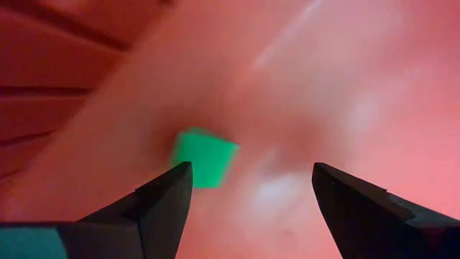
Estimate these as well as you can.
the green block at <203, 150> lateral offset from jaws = 26 millimetres to the left
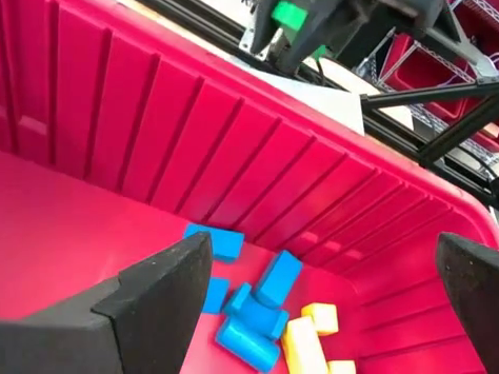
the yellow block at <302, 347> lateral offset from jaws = 2 millimetres to the left
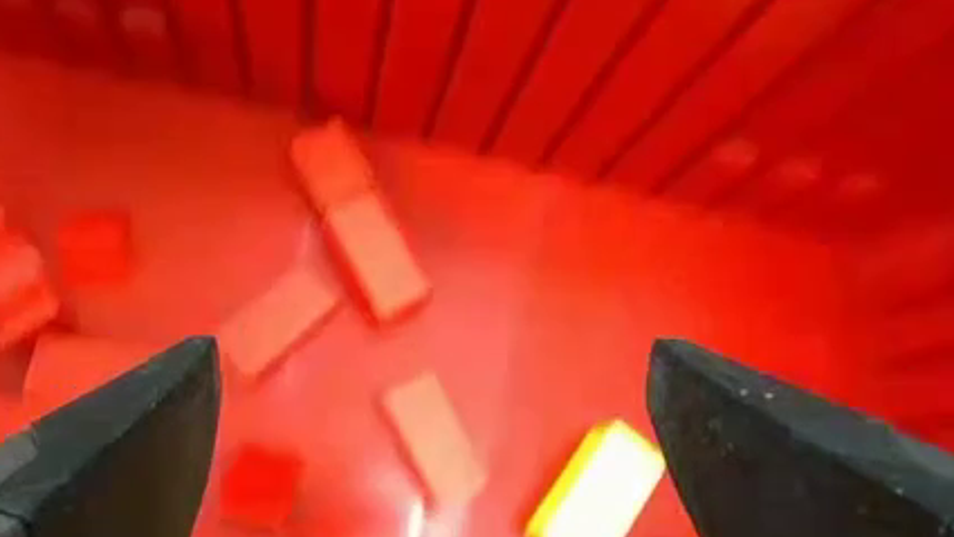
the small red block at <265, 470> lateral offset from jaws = 57 millimetres to the left
